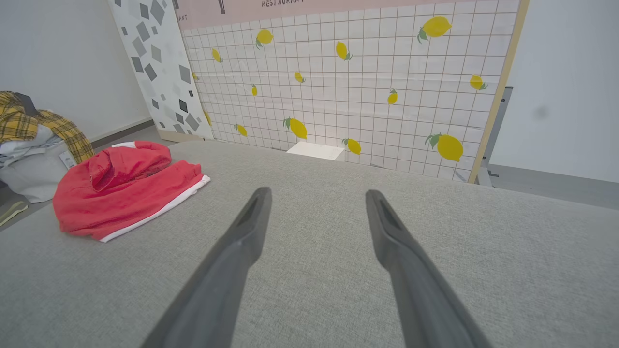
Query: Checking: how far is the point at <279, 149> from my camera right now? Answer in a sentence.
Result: I'd estimate 1.136 meters.
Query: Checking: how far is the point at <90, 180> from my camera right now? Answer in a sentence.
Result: I'd estimate 0.378 meters.
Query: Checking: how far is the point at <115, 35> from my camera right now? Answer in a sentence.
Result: I'd estimate 1.576 meters.
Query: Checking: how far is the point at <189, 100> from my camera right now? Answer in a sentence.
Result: I'd estimate 1.268 meters.
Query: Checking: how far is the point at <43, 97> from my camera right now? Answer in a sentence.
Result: I'd estimate 1.329 meters.
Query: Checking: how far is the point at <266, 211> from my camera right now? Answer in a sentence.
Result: I'd estimate 0.098 meters.
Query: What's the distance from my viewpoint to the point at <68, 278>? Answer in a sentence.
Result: The point at <68, 278> sits about 0.257 meters away.
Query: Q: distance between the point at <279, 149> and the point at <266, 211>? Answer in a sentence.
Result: It comes to 1.053 meters.
